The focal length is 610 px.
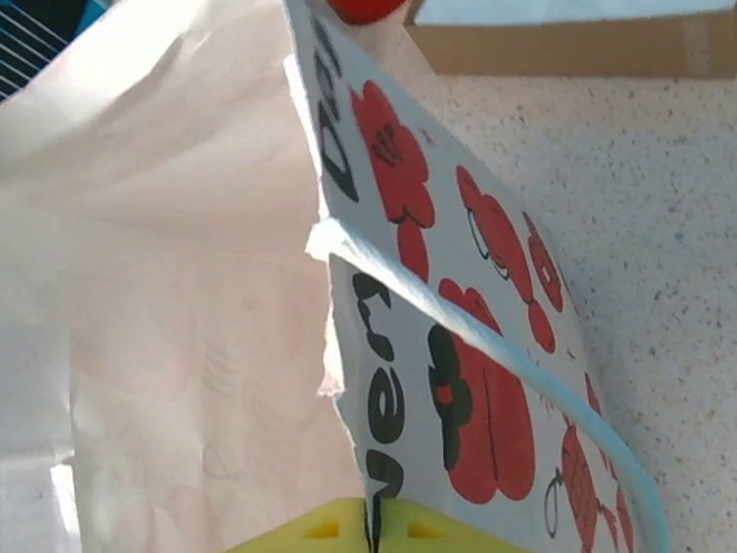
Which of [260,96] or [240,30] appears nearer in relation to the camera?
[240,30]

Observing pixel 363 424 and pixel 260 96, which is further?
pixel 260 96

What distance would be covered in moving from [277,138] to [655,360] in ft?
0.825

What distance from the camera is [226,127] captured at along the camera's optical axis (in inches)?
6.35

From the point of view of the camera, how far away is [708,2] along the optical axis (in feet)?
1.077

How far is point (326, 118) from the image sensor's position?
0.099 meters

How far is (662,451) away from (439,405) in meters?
0.250

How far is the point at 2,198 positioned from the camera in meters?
0.177

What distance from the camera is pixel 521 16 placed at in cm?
39.0

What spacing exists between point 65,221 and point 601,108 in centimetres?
33.0

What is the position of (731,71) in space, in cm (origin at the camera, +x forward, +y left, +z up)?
(35.0, -20.8, 11.7)

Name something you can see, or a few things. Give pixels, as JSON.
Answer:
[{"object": "bag", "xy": [465, 315]}]

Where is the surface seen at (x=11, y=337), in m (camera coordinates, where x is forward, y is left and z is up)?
(0.198, 0.118, -0.020)

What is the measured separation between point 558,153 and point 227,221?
257 mm

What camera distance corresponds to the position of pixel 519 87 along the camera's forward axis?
1.413 feet

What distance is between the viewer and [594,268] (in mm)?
359

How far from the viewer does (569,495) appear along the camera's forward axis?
15.7 cm

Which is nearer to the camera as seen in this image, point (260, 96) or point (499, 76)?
point (260, 96)
